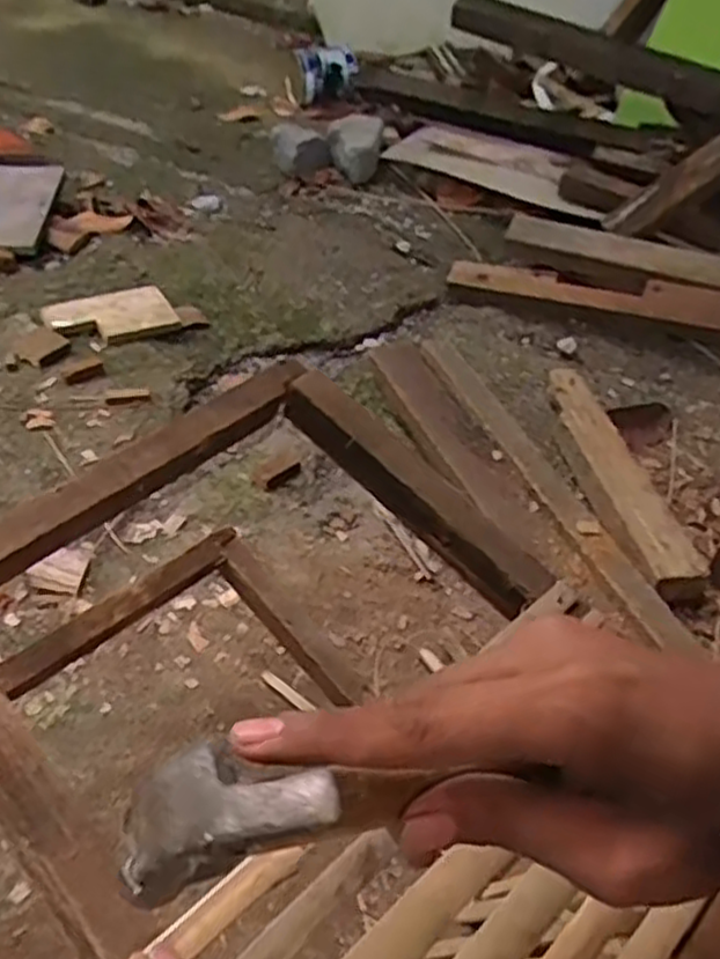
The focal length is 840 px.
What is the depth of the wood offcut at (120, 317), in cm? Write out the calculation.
Endpoints: (48, 327), (173, 307)
Physical span: about 18.1 cm
Span in the image = sqrt((173 - 48)^2 + (327 - 307)^2) = 127 px
Distance = focal length * physical span / span in the image = 840 * 18.1 / 127 = 119.7 cm
